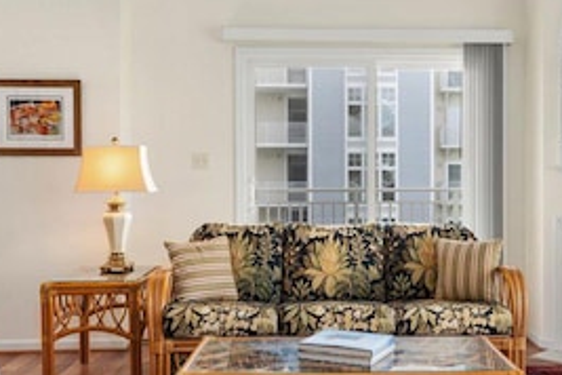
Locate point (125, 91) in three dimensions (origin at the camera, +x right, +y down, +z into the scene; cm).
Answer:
(-101, -62, 471)

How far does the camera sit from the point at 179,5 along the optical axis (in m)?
4.88

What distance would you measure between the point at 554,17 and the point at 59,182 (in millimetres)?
3315

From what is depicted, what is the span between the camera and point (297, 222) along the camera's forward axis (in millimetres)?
4627

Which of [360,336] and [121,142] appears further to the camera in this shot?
[121,142]

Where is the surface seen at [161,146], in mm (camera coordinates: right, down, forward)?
(-807, -274, 4869)

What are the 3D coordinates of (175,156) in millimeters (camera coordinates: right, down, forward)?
(-707, -203, 4864)

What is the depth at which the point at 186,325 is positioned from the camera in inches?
135

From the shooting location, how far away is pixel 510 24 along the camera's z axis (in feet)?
15.9

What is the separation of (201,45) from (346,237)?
174 cm

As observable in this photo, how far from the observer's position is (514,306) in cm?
343

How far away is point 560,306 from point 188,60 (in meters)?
2.91

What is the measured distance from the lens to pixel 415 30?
4806 millimetres

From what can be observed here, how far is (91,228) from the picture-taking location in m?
4.61

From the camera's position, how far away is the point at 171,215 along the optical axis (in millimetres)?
4861

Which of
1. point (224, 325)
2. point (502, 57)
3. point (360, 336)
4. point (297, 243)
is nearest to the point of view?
point (360, 336)

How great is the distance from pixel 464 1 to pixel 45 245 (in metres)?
3.21

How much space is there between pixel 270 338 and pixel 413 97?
8.06 ft

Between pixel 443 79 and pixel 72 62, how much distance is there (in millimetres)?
2505

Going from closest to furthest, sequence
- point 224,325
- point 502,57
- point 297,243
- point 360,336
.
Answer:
point 360,336, point 224,325, point 297,243, point 502,57

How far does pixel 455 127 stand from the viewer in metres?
5.03

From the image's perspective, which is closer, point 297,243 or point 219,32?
point 297,243

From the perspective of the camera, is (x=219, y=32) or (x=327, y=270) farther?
(x=219, y=32)
